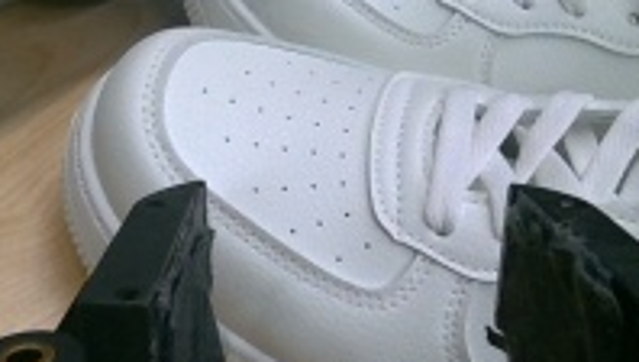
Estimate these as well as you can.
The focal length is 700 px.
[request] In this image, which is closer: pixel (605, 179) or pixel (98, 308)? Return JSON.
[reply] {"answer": "pixel (98, 308)"}
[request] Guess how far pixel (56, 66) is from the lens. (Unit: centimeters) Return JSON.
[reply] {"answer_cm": 23.7}
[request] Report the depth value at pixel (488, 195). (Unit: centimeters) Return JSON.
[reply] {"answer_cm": 17.0}
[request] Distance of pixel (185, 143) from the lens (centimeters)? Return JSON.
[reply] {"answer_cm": 17.1}
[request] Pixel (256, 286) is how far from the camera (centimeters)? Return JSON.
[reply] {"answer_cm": 16.8}
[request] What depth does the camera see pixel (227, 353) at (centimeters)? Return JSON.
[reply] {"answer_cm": 17.6}
